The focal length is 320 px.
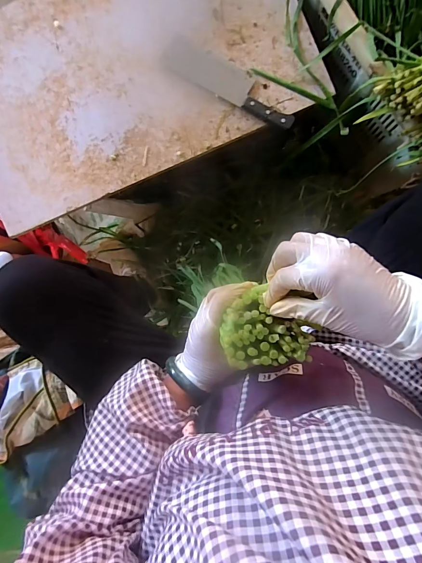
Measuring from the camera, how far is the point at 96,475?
351 mm

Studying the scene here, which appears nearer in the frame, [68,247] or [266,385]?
[266,385]

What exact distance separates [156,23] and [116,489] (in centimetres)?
75.5

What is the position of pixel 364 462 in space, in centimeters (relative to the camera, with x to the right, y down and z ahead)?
(11.0, 13.0, 22.7)

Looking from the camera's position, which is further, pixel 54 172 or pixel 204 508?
pixel 54 172

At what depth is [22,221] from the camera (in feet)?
2.043

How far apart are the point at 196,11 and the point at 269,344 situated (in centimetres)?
63.7

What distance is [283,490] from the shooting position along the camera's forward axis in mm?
204

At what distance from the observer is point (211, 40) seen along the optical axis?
0.592m

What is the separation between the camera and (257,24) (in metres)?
0.582

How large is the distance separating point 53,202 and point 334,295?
56.1 cm

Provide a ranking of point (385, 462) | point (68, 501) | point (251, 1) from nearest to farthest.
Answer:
point (385, 462) < point (68, 501) < point (251, 1)

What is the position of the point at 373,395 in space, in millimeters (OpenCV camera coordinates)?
(215, 151, 419)

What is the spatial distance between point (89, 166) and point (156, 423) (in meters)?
0.487

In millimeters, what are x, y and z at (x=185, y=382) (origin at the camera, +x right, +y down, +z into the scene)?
(-31, 123, 388)

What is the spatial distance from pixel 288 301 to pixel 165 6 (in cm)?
63.4

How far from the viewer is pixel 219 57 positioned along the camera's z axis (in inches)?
23.21

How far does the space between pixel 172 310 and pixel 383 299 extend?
61.3 cm

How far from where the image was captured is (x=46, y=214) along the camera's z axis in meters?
0.617

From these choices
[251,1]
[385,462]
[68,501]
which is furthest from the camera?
[251,1]

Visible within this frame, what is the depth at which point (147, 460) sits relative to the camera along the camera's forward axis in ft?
1.139

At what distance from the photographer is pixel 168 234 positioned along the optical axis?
81.9cm
